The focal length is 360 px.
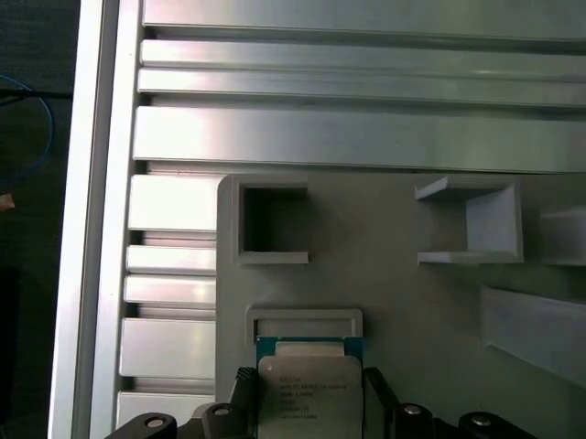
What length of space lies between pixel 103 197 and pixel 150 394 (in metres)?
0.112

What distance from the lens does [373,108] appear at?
20.7 cm

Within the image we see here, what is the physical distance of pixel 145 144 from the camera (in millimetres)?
204

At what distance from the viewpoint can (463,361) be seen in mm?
190

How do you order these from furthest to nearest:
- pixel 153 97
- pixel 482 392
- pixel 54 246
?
pixel 54 246, pixel 153 97, pixel 482 392

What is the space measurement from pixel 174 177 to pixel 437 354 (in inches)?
6.77

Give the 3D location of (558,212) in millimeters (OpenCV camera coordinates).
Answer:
(138, -6, 186)

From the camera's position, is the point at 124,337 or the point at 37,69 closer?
the point at 124,337

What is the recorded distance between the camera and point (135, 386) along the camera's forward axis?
198 mm

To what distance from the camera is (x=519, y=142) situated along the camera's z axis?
204 millimetres

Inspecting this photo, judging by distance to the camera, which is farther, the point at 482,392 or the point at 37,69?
the point at 37,69

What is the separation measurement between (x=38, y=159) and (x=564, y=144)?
1.276 meters

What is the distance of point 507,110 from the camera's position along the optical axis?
0.681ft

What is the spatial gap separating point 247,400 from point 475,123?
18.7 centimetres

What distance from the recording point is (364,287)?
0.192 metres

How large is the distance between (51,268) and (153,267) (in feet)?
3.488

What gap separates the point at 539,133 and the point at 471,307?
0.107m

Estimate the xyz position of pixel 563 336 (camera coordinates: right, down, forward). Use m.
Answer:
(0.103, 0.043, 0.137)

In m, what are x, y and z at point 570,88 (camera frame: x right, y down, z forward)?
(0.160, -0.078, 0.207)

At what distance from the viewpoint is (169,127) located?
0.672 feet

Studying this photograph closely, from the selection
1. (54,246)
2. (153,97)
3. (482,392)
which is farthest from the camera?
(54,246)

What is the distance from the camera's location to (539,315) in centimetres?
15.0

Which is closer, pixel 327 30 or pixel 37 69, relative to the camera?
pixel 327 30
